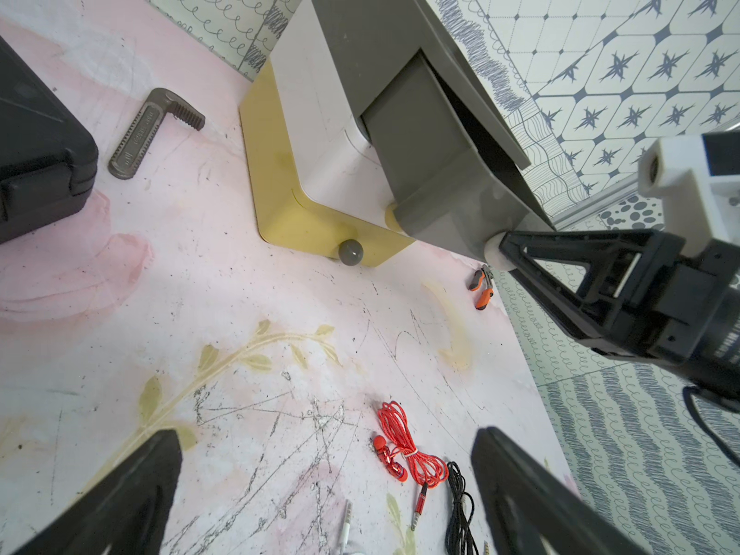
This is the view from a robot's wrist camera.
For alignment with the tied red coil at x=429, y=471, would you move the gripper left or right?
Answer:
I'd say right.
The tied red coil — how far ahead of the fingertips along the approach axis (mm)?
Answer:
About 149mm.
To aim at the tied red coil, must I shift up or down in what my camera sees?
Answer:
Should be down.
